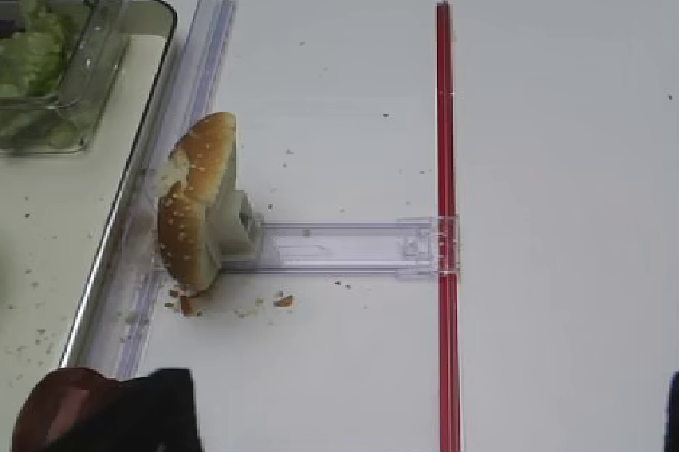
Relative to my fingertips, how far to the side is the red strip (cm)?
1.0 centimetres to the right

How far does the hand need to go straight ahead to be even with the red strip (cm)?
19.9 centimetres

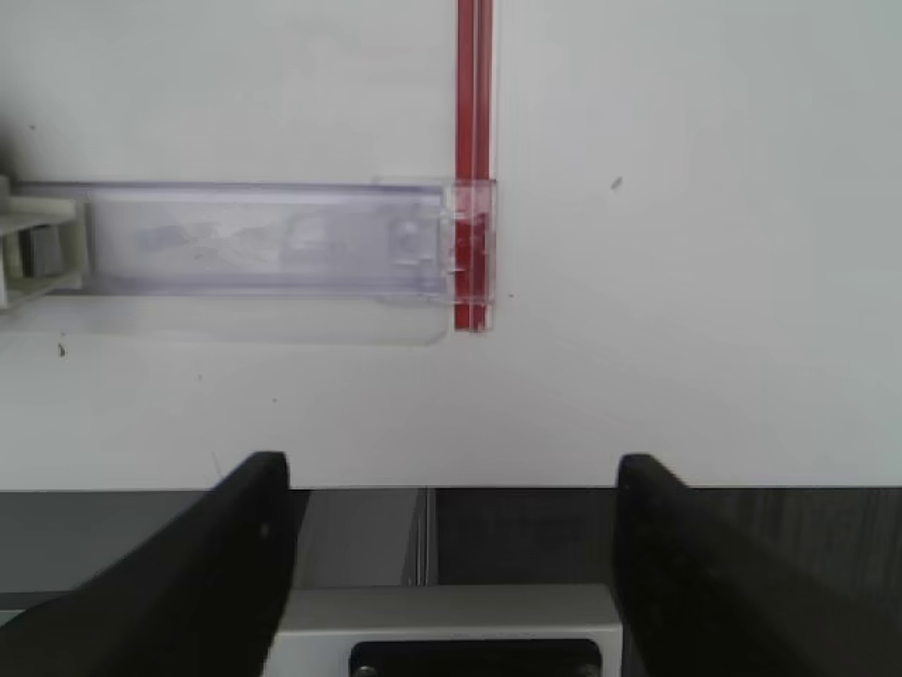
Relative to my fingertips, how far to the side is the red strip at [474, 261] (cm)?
0.7 centimetres to the right

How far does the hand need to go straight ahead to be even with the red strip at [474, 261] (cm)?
10.7 centimetres

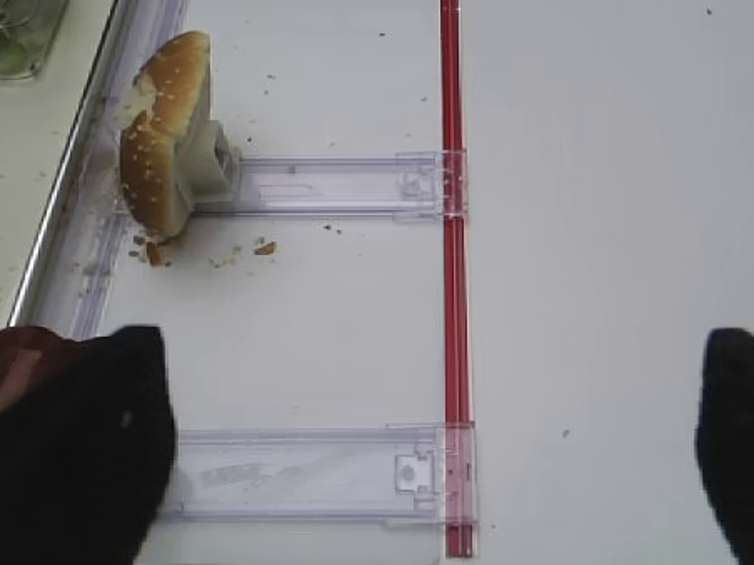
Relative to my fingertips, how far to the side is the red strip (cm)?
1.0 centimetres to the right

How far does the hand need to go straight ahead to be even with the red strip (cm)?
21.2 centimetres

